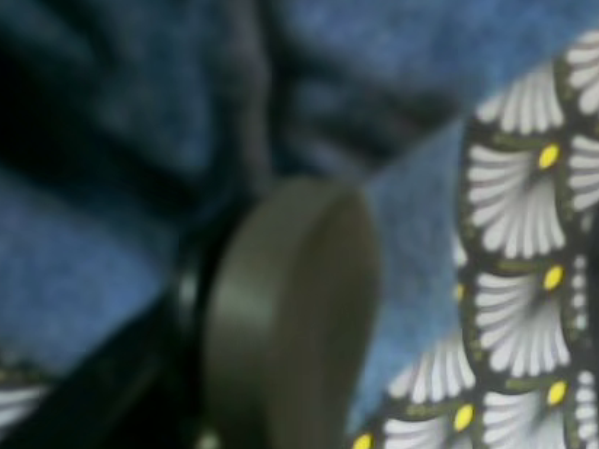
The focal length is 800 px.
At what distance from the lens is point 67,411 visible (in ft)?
0.27

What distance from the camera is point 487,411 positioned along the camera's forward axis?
0.18 meters

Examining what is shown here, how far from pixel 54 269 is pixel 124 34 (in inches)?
1.74

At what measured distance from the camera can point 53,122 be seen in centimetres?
14.5

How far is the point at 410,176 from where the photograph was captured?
0.16m

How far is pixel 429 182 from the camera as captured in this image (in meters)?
0.17

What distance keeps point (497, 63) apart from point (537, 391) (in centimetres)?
9.2

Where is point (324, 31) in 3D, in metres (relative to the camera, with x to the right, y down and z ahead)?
(0.005, -0.031, 0.133)

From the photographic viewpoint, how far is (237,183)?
0.15 m

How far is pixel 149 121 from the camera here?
142 millimetres

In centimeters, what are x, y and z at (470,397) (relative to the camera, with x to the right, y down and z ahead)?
(4.0, 4.1, 18.3)

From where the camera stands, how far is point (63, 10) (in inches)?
5.39

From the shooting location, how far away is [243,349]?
0.272ft

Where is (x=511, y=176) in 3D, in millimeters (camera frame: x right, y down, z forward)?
(48, -11, 179)
